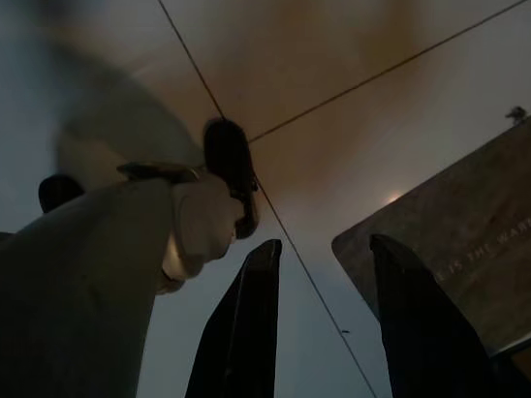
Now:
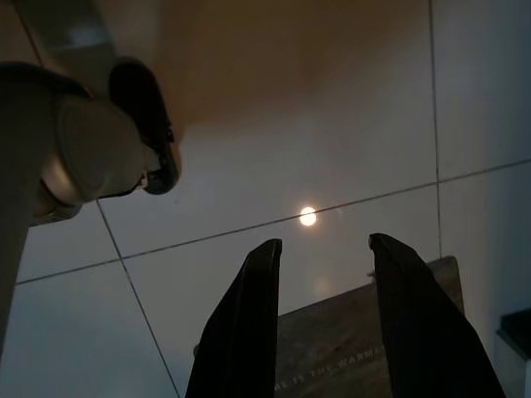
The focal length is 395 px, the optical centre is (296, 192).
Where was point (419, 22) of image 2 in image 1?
out of view
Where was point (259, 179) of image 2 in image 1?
[360, 27]
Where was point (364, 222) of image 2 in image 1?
[487, 52]
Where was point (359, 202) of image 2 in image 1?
[475, 30]
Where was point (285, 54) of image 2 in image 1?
out of view
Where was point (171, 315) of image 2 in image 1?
[298, 208]
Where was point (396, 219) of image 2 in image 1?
[525, 40]
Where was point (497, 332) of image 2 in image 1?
out of view
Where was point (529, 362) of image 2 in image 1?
out of view
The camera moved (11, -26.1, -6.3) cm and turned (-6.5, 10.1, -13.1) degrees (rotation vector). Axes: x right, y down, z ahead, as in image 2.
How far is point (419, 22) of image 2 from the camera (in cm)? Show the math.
Same point in image 1: out of view, so can't triangulate
Depth by eye ≈ 55.2 cm
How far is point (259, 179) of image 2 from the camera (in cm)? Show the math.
Same point in image 1: (360, 27)
Lens distortion: small
Without the rotation = (360, 27) rotated by (6.5, -10.1, 13.1) degrees = (334, -12)
Disparity in y = -12 - 179 = -191 px
Pixels from centre = -12 - 192 = -204 px
Depth = (focal length × move down - pixels from centre × move ahead) / disparity = (395 × (-26.1) - (-204) × (-6.3)) / (-191) = (-10309.5 - 1285.2) / (-191) = -11594.7 / (-191) = 60.7 cm
